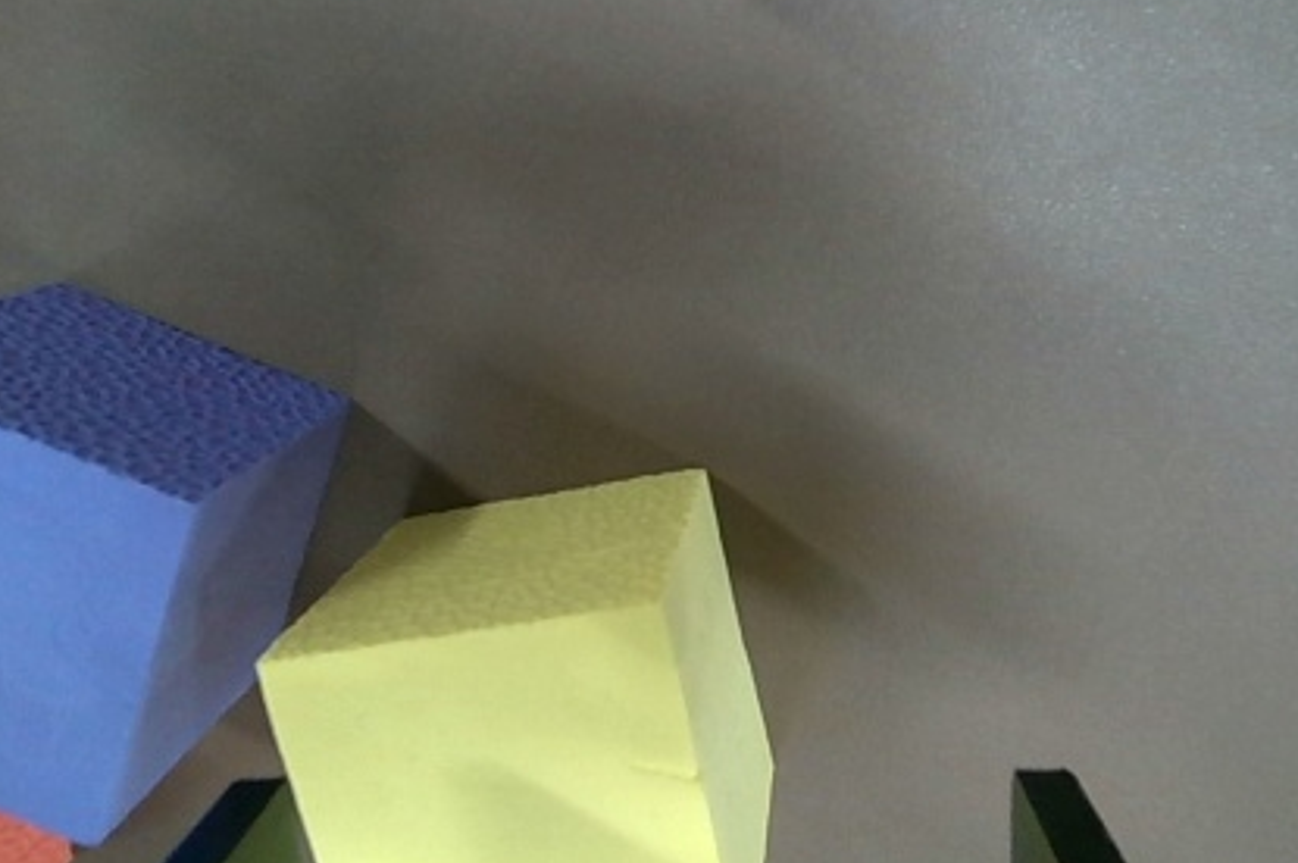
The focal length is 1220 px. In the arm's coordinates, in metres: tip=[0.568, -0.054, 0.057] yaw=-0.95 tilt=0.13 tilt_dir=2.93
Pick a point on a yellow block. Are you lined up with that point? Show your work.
Yellow block: pixel (527, 792)
Where the gripper would land: (661, 776)
Offset right in the image ~ -0.020 m
Offset up in the image ~ -0.003 m
Image right, in the arm's axes = (cos(yaw), sin(yaw)) = (cos(-0.95), sin(-0.95)) = (0.582, -0.813)
Image up, in the arm's axes = (-sin(yaw), cos(yaw)) = (0.813, 0.582)
Move = offset right * image right + offset up * image up = -0.020 * (0.582, -0.813) + (-0.003) * (0.813, 0.582) = (-0.014, 0.015) m
New position = tip + move = (0.568, -0.054) + (-0.014, 0.015) = (0.554, -0.039) m
Distance to move = sqrt((-0.014)**2 + 0.015**2) = 0.021 m
Lined up (within 0.02 m)? 0.021 >= 0.02, so no
